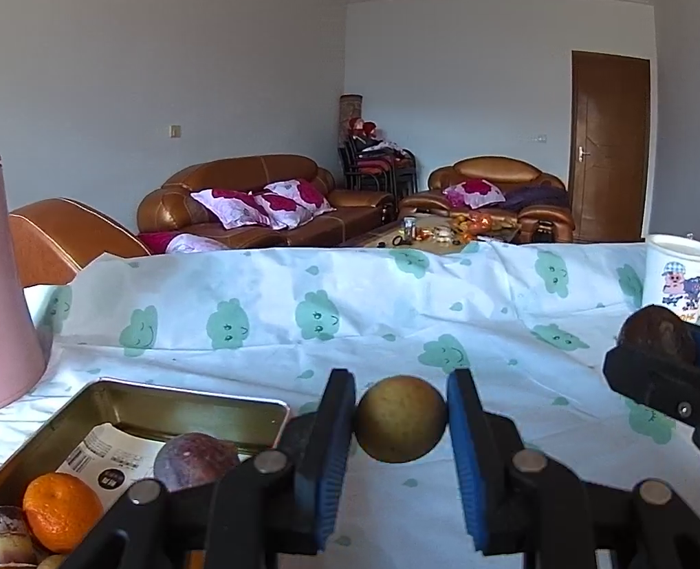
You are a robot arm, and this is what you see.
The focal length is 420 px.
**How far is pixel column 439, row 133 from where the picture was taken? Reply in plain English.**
Pixel column 439, row 133 has a depth from the camera of 4.3 metres.

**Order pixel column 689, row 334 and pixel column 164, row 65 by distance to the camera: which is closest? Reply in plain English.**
Comparing pixel column 689, row 334 with pixel column 164, row 65, the nearer to the camera is pixel column 689, row 334.

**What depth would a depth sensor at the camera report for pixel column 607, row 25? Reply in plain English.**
Pixel column 607, row 25 sits 3.2 metres from the camera.

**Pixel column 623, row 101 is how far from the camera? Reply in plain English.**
The camera sees pixel column 623, row 101 at a depth of 3.4 metres.

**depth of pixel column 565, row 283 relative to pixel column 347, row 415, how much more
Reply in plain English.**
The distance from the camera to pixel column 565, row 283 exceeds that to pixel column 347, row 415 by 0.4 metres.

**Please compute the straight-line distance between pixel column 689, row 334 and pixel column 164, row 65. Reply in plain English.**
Taking depth into account, pixel column 689, row 334 and pixel column 164, row 65 are 3.2 metres apart.

